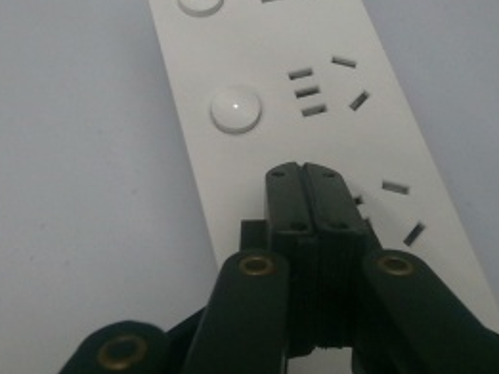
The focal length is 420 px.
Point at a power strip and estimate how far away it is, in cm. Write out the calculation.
Position in the image: (289, 96)
Opposite edges: (201, 194), (405, 104)
Span in the image = √((405 - 201)² + (194 - 104)²) = 223 px
True span ≈ 6.6 cm
Depth = focal length · true span / span in the image = 420 · 6.6 / 223 = 12.4 cm
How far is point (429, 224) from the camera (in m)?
0.113
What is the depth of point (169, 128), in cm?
15.3
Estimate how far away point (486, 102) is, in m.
0.162
